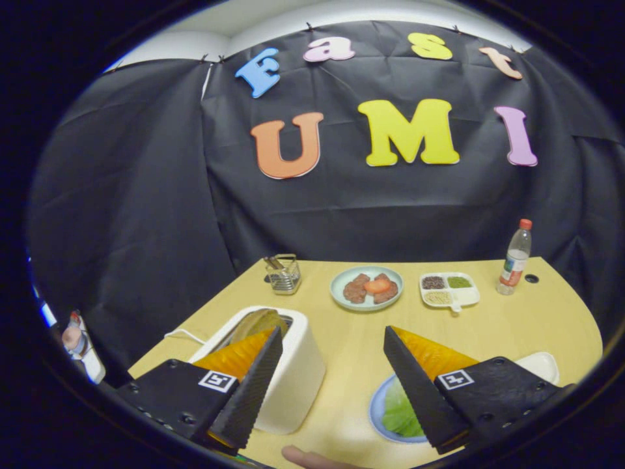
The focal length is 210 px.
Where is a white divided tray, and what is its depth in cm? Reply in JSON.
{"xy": [465, 295], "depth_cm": 45.6}
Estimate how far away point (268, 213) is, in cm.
86.4
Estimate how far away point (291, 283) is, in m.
0.572
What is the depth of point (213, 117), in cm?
69.6
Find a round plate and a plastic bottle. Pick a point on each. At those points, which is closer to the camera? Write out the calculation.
Round plate: pixel (372, 271), depth ~ 62.9 cm
Plastic bottle: pixel (511, 271), depth ~ 39.9 cm
Compare the depths: 39.9 < 62.9
Closer: plastic bottle
